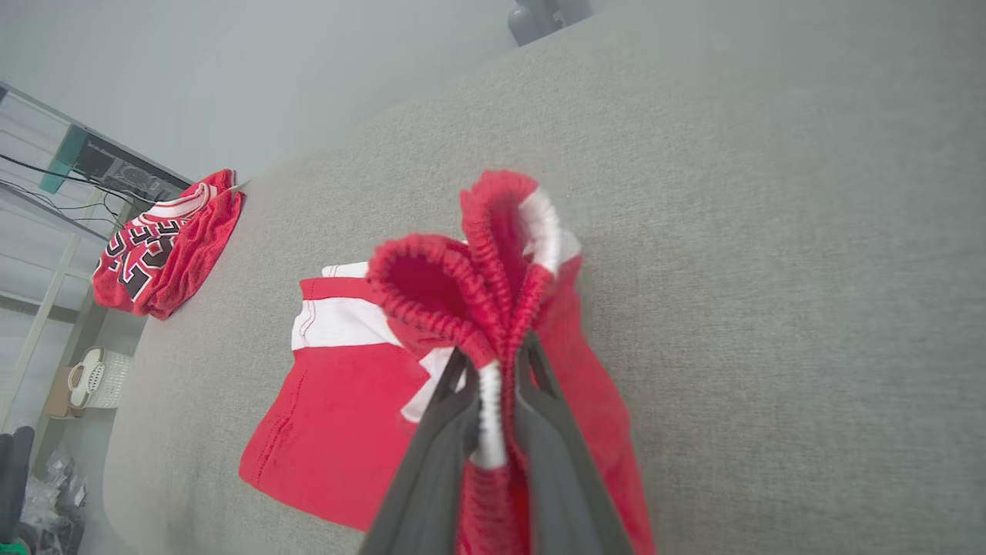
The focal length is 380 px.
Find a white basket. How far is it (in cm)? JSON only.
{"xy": [104, 367], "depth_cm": 113.7}
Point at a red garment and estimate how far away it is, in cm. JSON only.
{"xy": [159, 257], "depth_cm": 44.4}
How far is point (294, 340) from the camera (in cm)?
29.2
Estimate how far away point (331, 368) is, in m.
0.253
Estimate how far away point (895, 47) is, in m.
0.174
